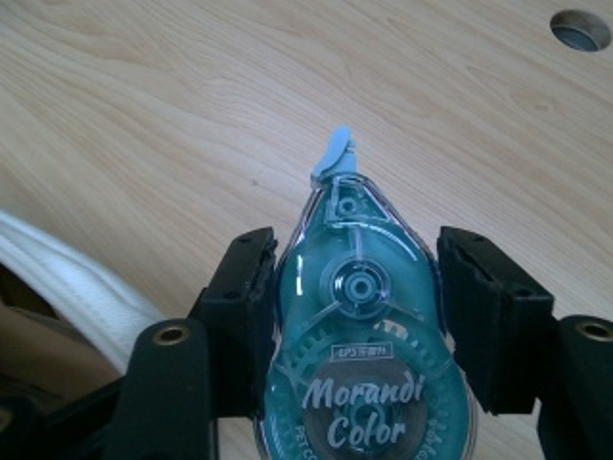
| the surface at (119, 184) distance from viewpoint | 27 cm. |
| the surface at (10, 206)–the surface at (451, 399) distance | 28 cm. |
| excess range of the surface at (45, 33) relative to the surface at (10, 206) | 7 cm. |
